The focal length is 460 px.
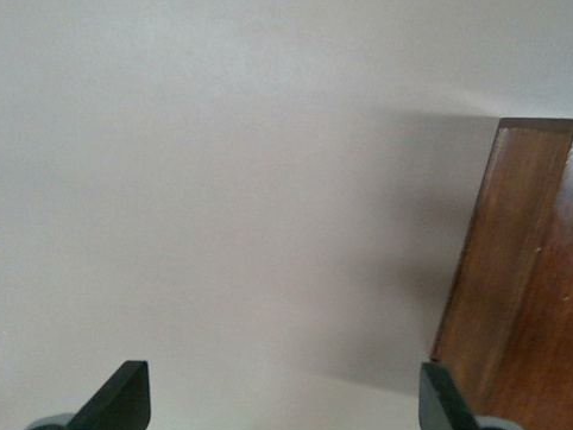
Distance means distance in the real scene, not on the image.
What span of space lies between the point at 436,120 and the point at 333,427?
46.9 centimetres

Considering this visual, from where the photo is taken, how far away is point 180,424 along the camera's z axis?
2.373 feet

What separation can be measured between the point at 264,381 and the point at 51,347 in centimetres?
33.2

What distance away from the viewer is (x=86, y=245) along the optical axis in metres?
0.680

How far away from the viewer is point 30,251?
69.4 cm

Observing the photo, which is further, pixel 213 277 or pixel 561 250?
pixel 213 277

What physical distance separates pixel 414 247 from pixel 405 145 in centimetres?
13.7

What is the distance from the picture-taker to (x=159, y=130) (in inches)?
24.77

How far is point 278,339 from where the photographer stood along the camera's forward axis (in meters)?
0.669

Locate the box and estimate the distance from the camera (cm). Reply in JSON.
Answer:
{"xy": [570, 304], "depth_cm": 39.1}

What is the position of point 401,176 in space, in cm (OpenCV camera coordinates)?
(15.1, -5.1, 59.6)

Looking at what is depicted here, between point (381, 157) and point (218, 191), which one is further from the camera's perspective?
point (218, 191)

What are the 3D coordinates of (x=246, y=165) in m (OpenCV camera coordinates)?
(-0.052, -0.066, 0.622)

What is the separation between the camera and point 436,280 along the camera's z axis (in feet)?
2.025

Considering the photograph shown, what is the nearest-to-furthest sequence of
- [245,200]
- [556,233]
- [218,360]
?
[556,233]
[245,200]
[218,360]

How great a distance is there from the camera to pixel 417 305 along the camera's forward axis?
628mm

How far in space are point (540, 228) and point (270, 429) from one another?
0.508 meters

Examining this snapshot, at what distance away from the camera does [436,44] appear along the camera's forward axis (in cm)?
55.6
